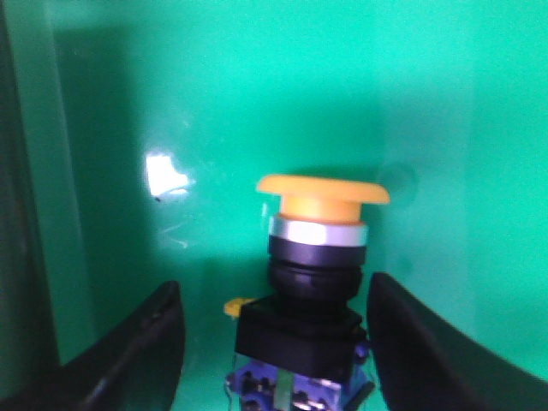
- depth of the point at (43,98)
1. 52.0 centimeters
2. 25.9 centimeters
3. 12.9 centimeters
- 3
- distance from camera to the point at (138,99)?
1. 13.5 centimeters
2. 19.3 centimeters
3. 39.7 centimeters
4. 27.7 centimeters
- 1
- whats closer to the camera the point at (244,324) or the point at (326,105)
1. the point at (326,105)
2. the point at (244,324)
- 2
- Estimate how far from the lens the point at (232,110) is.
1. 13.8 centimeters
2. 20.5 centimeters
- 1
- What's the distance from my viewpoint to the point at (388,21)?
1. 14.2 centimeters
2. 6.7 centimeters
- 1
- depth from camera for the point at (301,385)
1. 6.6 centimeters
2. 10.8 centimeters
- 2
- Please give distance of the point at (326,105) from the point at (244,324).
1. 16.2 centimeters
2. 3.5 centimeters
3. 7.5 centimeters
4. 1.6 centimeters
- 3
